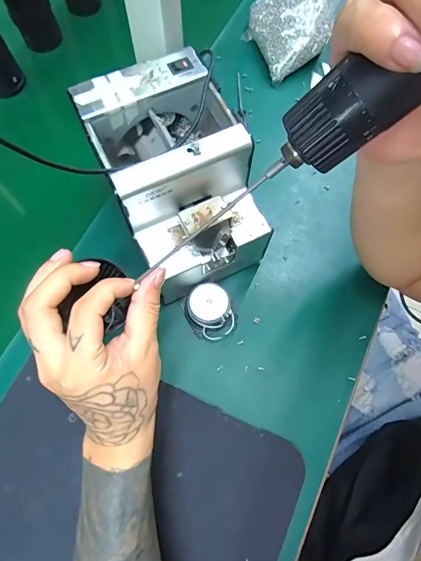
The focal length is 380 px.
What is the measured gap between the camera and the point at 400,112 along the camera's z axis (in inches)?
5.85

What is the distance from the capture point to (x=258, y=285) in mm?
426

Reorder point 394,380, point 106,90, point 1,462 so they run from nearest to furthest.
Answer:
point 106,90, point 1,462, point 394,380

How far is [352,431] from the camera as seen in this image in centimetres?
48.9

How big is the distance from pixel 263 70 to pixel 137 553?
0.570 meters

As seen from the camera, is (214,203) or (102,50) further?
(102,50)

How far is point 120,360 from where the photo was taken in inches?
9.41

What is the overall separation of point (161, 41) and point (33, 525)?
0.473m

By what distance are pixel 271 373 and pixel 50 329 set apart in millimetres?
242

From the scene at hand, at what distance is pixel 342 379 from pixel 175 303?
19.4 centimetres

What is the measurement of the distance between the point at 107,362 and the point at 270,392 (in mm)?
211

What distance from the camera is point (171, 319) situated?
40.7 centimetres

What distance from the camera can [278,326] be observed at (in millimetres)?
415

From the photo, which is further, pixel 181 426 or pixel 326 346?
pixel 326 346

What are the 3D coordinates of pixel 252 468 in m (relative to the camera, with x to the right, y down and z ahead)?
(0.041, 0.182, 0.363)

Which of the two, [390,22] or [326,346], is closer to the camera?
[390,22]

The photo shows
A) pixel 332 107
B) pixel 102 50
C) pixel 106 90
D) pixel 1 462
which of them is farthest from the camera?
pixel 102 50

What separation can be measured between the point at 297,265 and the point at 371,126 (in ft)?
0.950

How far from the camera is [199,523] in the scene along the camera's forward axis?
1.124 feet

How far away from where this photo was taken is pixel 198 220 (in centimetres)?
33.8

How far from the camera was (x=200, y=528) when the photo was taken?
1.121 feet

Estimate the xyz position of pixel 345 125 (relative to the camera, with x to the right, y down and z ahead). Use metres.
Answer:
(0.055, -0.063, 0.153)

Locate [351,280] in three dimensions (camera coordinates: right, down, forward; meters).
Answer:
(0.162, 0.000, 0.432)
